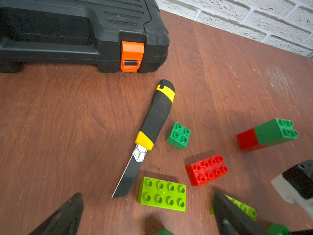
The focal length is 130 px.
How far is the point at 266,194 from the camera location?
25.3 cm

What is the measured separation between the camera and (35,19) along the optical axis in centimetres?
17.8

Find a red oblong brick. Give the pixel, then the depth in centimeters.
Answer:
[206,169], 21.5 centimeters

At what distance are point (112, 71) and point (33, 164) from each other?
0.177 meters

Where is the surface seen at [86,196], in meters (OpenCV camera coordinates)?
(-0.091, 0.097, 0.163)

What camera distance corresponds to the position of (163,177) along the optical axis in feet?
0.672

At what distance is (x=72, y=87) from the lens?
21.7 centimetres

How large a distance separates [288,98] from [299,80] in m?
0.139

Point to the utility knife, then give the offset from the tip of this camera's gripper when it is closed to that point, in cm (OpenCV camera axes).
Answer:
(153, 122), offset (-0.1, -4.5, 12.7)

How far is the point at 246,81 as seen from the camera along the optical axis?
38.7 centimetres

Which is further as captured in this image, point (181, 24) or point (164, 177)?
point (181, 24)

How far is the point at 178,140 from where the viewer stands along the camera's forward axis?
218mm

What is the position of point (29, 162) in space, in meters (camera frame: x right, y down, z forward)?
(-0.163, 0.055, 0.159)

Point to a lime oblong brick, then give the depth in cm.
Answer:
(162,193), 17.5 cm

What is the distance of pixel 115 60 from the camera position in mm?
219

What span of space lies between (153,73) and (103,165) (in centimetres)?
20.0

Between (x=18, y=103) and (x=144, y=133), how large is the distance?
19.0 centimetres

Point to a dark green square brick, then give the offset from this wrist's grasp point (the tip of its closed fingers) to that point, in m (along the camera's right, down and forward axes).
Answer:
(178, 135), offset (0.041, -0.025, 0.125)

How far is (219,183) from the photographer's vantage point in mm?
232

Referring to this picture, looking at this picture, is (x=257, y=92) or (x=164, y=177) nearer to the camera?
(x=164, y=177)

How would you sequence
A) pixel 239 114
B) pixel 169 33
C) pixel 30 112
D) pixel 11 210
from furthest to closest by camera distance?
pixel 169 33, pixel 239 114, pixel 30 112, pixel 11 210
